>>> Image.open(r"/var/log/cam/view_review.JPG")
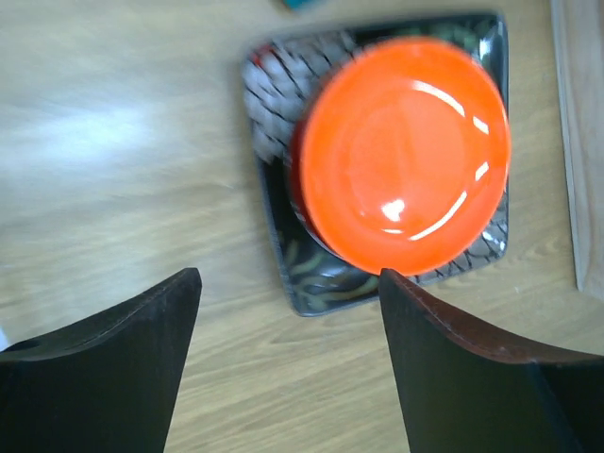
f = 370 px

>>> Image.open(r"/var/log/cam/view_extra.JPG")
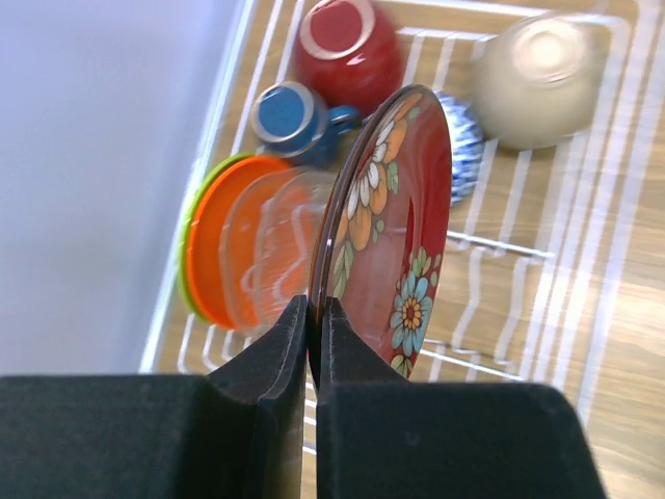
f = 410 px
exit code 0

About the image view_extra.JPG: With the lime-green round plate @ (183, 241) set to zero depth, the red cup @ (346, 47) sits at 2 in.
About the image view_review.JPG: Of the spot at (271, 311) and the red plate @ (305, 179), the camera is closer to the red plate @ (305, 179).
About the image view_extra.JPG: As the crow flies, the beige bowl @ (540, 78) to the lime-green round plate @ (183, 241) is 12 in.
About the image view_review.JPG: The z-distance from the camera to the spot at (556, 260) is 14 in.
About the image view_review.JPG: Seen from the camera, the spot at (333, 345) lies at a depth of 13 in.
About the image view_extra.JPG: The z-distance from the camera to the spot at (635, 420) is 14 in.
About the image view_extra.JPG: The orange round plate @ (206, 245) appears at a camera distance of 12 in.
